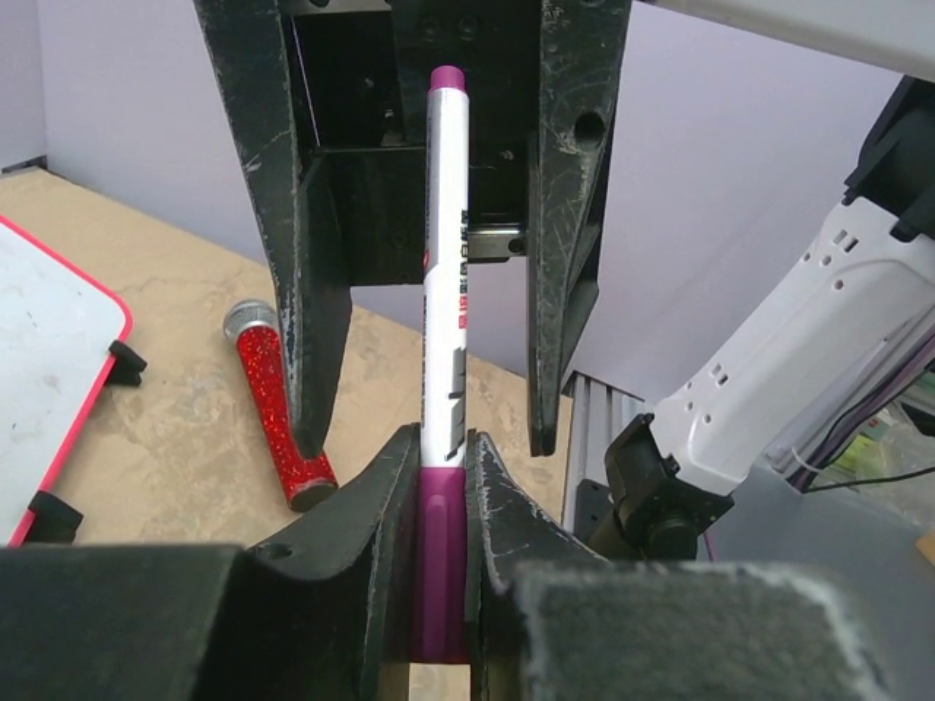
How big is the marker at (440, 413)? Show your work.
Physical size ≈ 13.7 cm
Opposite edges: (439, 662), (443, 66)
Size in pixels = √((443 − 439)² + (662 − 66)²) = 596 px
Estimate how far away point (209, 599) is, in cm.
3.4
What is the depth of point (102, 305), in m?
0.47
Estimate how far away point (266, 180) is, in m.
0.14
